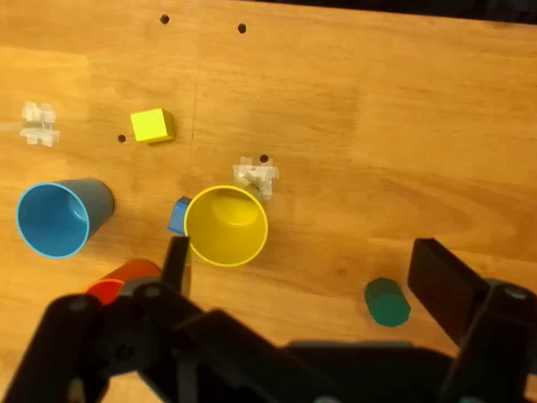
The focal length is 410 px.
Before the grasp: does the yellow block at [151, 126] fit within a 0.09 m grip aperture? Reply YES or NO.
YES
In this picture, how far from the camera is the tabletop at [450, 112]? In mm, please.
Looking through the camera, the tabletop at [450, 112] is about 395 mm away.
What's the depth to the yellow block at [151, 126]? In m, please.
Looking through the camera, the yellow block at [151, 126] is about 0.419 m away.
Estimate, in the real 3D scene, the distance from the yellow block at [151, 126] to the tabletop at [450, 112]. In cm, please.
The actual distance between the yellow block at [151, 126] and the tabletop at [450, 112] is close to 29.3 cm.
